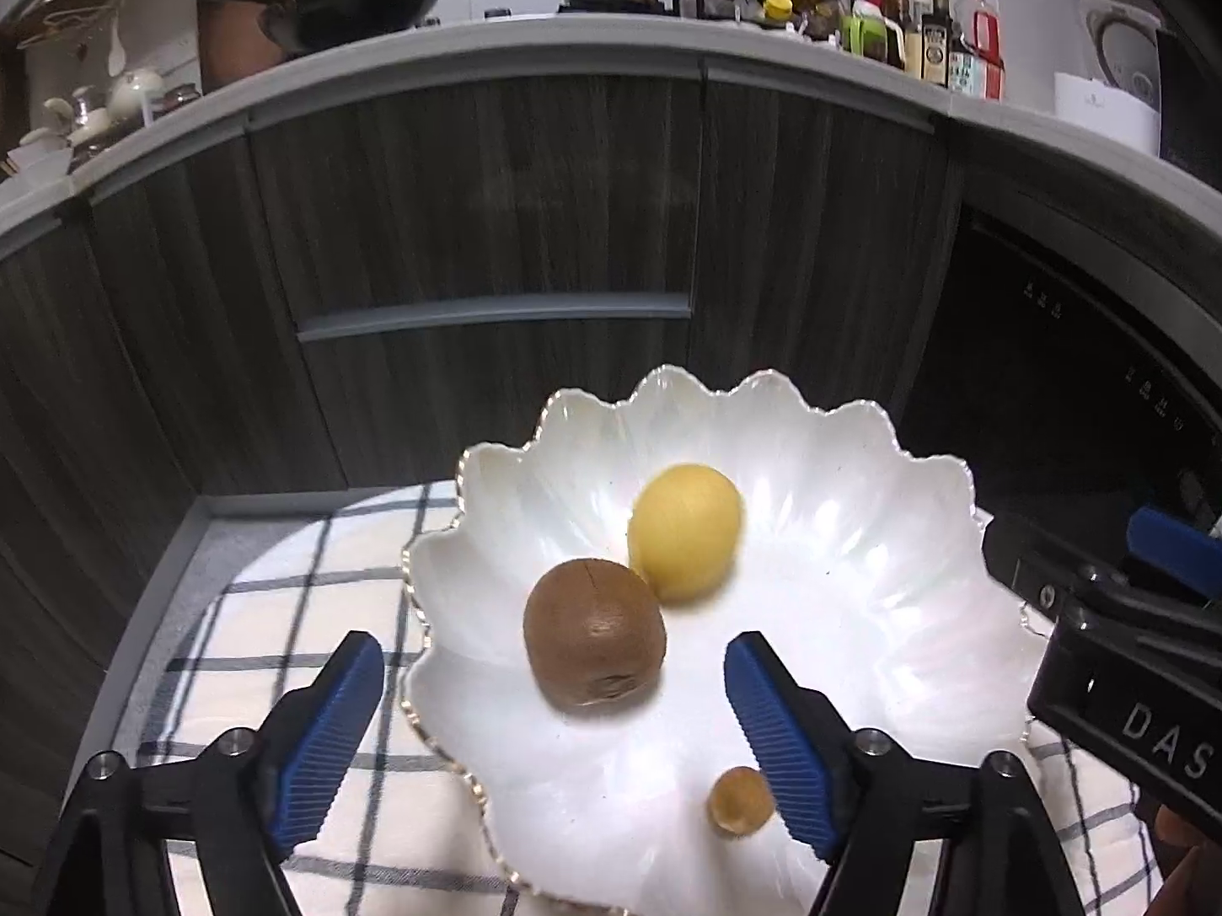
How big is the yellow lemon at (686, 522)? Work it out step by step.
True span ≈ 6.7 cm
Edge pixels: (667, 604), (701, 464)
Apparent span = √((701 - 667)² + (604 - 464)²) = 144 px
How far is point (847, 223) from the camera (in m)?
0.569
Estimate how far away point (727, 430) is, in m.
0.287
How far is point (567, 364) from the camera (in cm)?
74.7
